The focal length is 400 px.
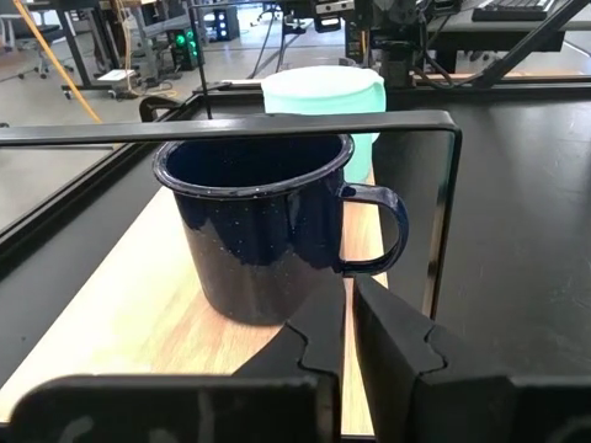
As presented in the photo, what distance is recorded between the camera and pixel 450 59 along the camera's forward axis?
3.309ft

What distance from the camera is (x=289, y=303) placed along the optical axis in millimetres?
231

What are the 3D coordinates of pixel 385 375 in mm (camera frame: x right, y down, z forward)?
(17, 29, 73)

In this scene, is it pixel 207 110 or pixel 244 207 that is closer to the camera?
pixel 244 207

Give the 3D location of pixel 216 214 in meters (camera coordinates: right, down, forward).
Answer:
(-0.038, -0.003, 0.195)

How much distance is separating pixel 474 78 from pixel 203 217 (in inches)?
25.45

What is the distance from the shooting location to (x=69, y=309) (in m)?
0.259

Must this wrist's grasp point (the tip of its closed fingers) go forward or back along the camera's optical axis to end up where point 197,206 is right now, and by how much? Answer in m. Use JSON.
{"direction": "forward", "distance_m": 0.087}

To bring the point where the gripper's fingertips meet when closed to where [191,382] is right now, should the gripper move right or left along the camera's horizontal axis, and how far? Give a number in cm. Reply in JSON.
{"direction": "left", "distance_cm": 2.4}

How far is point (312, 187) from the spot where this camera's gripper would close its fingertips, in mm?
96

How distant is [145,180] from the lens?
0.513 m

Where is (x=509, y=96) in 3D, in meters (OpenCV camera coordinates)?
(0.360, -0.211, 0.655)

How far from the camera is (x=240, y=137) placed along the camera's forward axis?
0.324 ft

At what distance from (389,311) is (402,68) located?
682 mm

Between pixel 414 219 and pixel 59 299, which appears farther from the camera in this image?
pixel 414 219

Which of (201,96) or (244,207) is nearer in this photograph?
(244,207)

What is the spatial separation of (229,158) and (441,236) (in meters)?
0.169

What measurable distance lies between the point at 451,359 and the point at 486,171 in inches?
17.41

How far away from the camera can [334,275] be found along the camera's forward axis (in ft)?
0.796

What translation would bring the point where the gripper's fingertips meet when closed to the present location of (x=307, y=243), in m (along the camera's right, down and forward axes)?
(-0.008, -0.008, 0.107)

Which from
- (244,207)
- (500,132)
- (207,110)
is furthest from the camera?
(207,110)

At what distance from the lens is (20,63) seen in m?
4.875

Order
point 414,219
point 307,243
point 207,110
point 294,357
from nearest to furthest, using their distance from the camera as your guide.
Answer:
point 294,357, point 307,243, point 414,219, point 207,110

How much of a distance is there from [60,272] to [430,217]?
1.147ft

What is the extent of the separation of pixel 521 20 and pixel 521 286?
82.5 cm

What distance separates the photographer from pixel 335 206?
219 mm

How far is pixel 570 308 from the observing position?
0.276 m
